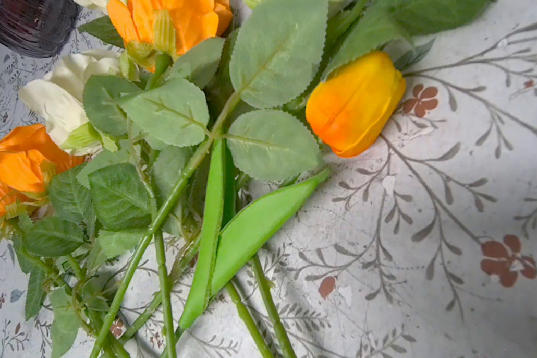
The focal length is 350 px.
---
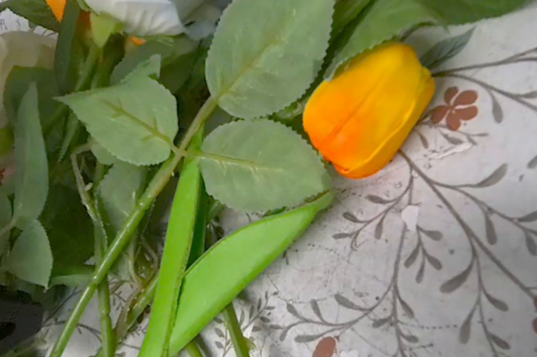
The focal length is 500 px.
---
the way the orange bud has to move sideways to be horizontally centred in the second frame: left.
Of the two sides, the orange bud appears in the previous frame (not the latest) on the right.
